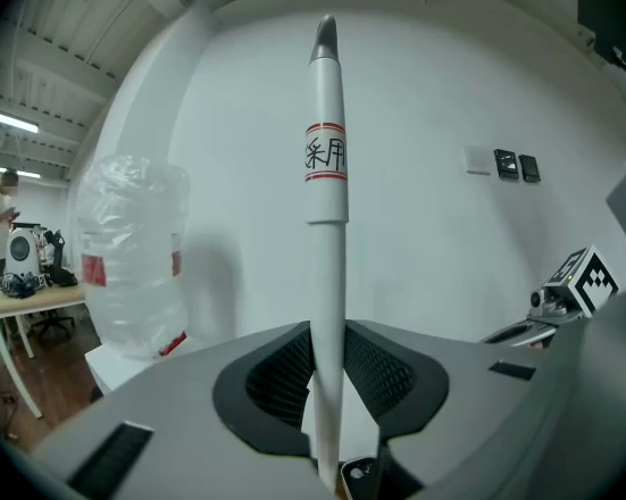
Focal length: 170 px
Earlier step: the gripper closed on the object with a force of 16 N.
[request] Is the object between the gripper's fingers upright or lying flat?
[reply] Upright
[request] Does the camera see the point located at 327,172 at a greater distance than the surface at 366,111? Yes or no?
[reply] no
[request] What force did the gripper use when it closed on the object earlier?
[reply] The gripper closed with a force of 16 N.
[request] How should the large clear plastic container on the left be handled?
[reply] Grip it gently, because its thin plastic sides could crumple if squeezed hard.
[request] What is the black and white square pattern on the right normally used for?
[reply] Helping a camera track position
